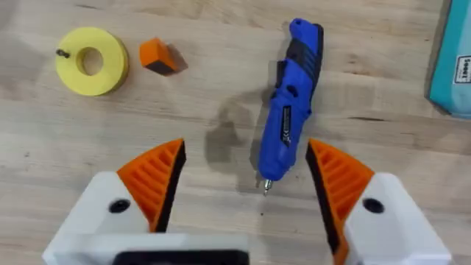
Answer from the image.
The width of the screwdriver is five centimetres.
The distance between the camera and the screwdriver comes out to thirty-three centimetres.
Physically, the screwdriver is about twenty centimetres in length.
